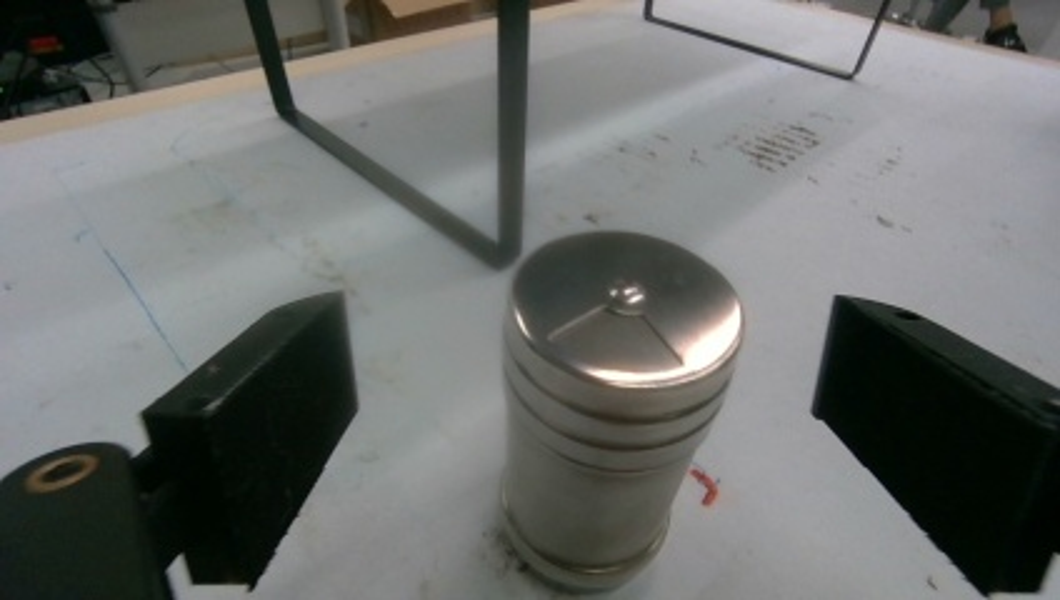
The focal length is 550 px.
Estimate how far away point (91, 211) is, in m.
0.239
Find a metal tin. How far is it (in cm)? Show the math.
Location: (623, 318)
Opposite edges: (509, 409), (717, 412)
Span in pixels = √((717 − 509)² + (412 − 409)²) = 208 px
True span ≈ 3.6 cm
Distance = focal length × true span / span in pixels = 550 × 3.6 / 208 = 9.5 cm
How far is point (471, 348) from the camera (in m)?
0.191
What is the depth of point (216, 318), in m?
0.194
